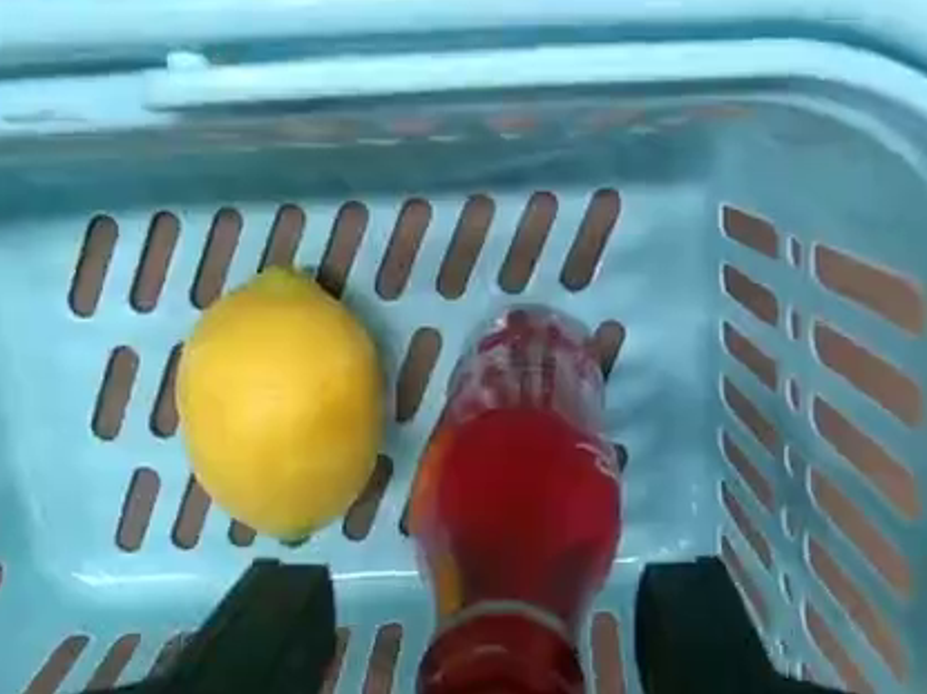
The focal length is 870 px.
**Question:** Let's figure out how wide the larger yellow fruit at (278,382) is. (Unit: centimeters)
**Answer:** 7.3 centimeters

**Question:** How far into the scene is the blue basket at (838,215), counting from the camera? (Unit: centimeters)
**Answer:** 18.8 centimeters

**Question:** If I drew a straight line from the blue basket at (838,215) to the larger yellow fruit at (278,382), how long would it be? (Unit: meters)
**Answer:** 0.165 meters

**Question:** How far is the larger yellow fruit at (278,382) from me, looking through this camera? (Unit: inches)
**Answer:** 10.1 inches

